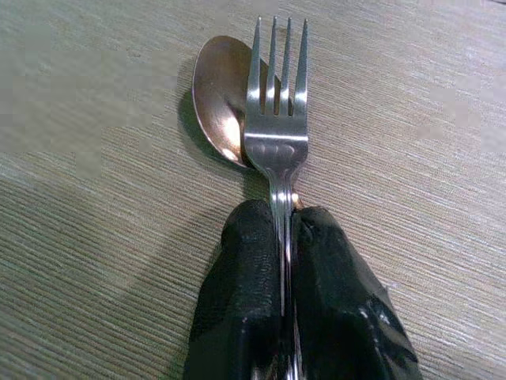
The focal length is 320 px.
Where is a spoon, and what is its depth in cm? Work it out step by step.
Pixel: (222, 65)
Endpoints: (193, 103), (245, 101)
Apparent span = sqrt((245 - 193)^2 + (103 - 101)^2) = 52 px
True span: about 2.0 cm
Depth = focal length * true span / apparent span = 320 * 2.0 / 52 = 12.3 cm
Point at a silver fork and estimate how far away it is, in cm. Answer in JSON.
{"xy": [274, 138], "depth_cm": 11.4}
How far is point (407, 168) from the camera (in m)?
0.122
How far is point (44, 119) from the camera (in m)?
0.123
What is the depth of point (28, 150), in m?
0.116
